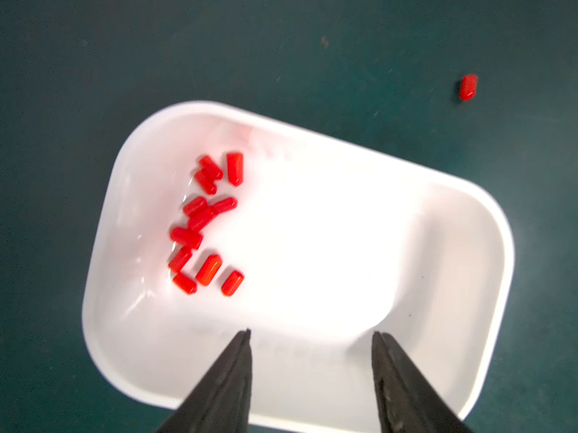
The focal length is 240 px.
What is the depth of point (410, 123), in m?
0.21
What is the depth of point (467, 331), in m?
0.17
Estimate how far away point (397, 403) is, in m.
0.07
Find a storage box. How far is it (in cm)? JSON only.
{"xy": [460, 262], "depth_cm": 19.3}
